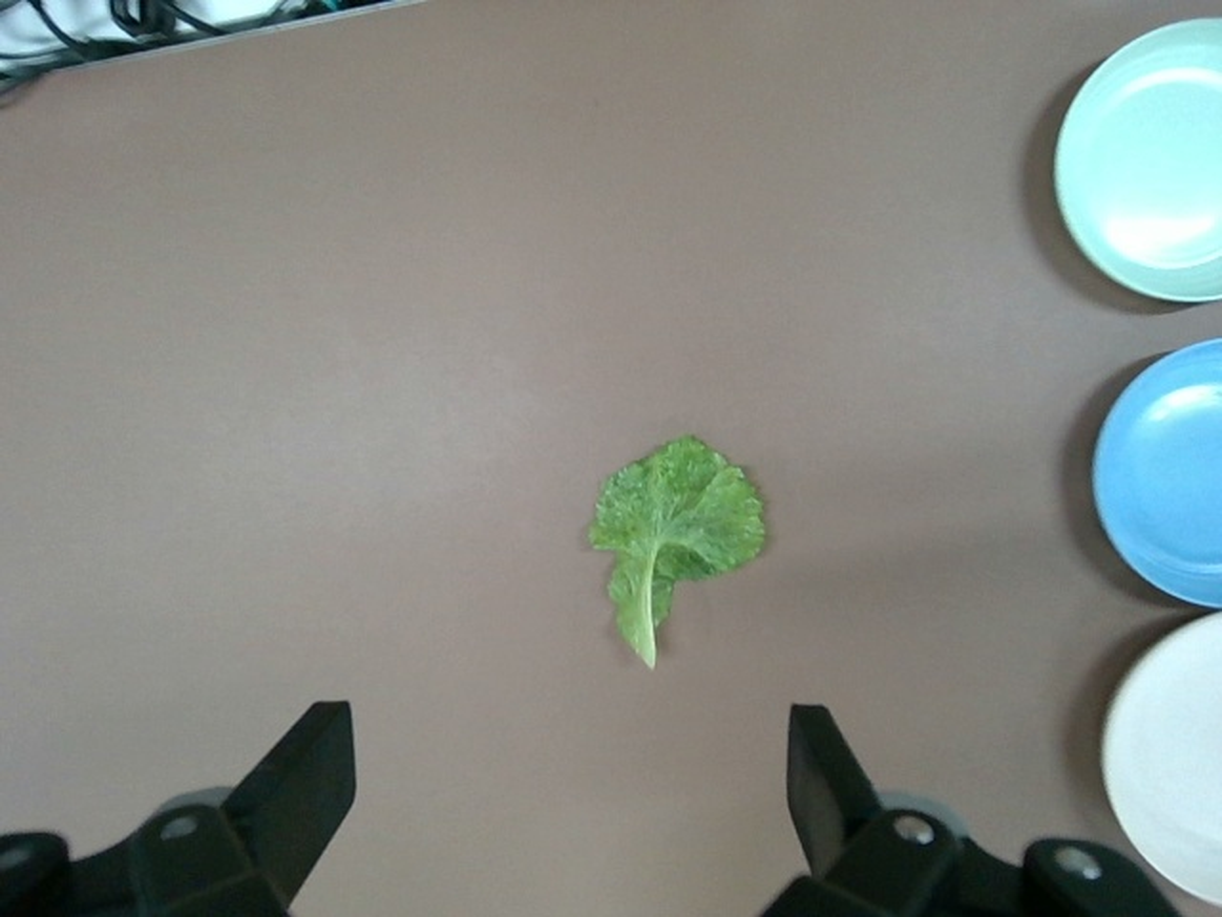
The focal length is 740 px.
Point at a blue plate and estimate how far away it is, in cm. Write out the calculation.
Position in the image: (1159, 438)
Edges: (1158, 362), (1158, 587)
Size in the image = 587 − 362 = 225 px
Physical size ≈ 16.5 cm
Depth = focal length × physical size / size in the image = 740 × 16.5 / 225 = 54.3 cm
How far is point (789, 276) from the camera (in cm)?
56.9
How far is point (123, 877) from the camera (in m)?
0.100
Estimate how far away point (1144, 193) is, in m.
0.543
